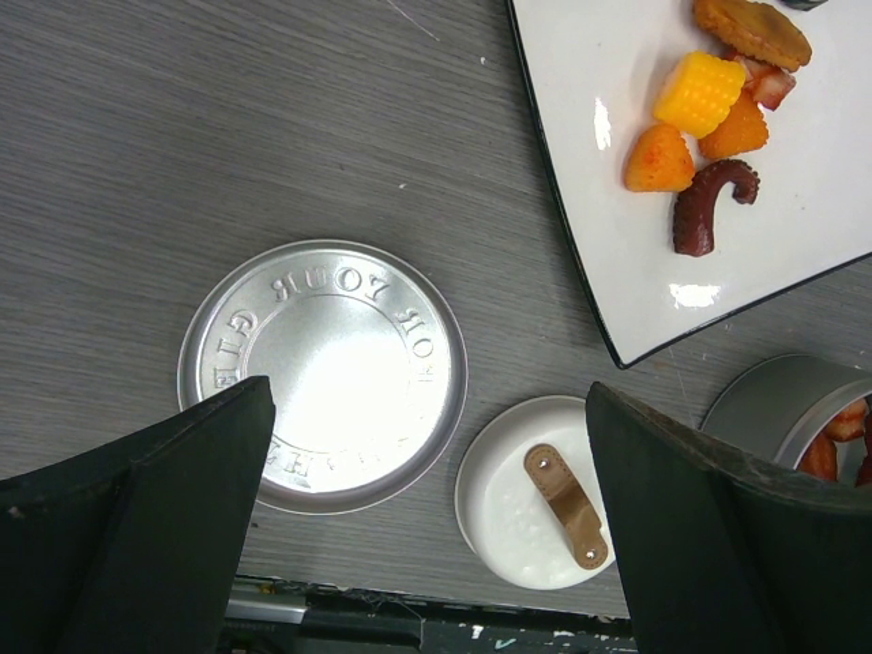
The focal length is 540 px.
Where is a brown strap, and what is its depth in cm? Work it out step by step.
Location: (547, 466)
Edges: (554, 513), (585, 496)
Apparent size = √((585 − 554)² + (513 − 496)²) = 35 px
True size ≈ 1.8 cm
Depth = focal length × true size ÷ apparent size = 540 × 1.8 ÷ 35 = 27.8 cm
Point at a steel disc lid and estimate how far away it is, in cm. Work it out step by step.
Location: (356, 339)
Edges: (241, 267), (418, 478)
Apparent size = √((418 − 241)² + (478 − 267)²) = 275 px
True size ≈ 14.2 cm
Depth = focal length × true size ÷ apparent size = 540 × 14.2 ÷ 275 = 27.9 cm
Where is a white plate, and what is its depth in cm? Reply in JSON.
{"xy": [597, 57], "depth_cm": 26.0}
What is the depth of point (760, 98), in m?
0.265
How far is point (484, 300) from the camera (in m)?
0.281
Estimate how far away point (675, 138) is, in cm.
26.3
